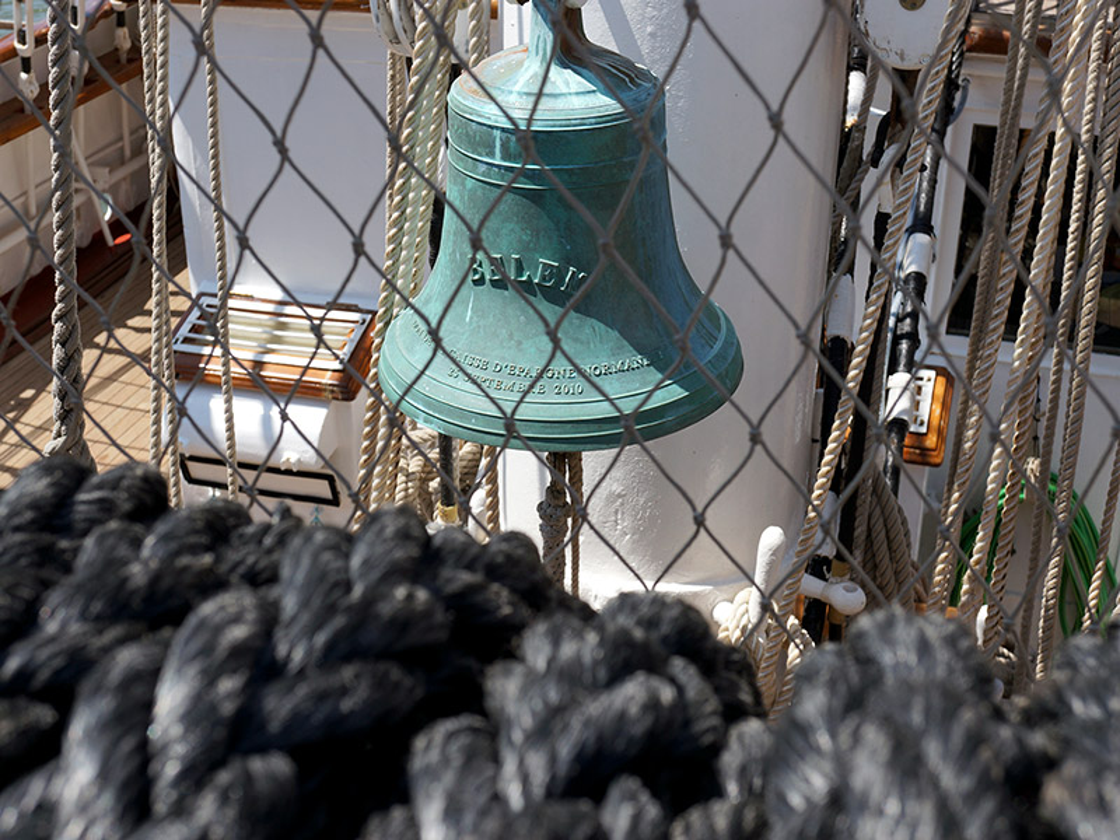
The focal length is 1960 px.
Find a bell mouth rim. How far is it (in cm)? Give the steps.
Position in the image: (563, 429)
Opposite edges: (395, 409), (728, 401)
Span in the image = √((728 − 395)² + (409 − 401)²) = 333 px
Actual span ≈ 35.9 cm
Distance = focal length × actual span ÷ span in the image = 1960 × 35.9 ÷ 333 = 211.3 cm
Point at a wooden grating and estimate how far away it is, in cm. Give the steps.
Position in the image: (279, 346)
Opposite edges: (174, 340), (371, 353)
Span in the image = √((371 − 174)² + (353 − 340)²) = 197 px
Actual span ≈ 40.2 cm
Distance = focal length × actual span ÷ span in the image = 1960 × 40.2 ÷ 197 = 400.0 cm
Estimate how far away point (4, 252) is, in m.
5.50
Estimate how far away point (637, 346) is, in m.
2.14
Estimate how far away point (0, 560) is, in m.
1.39
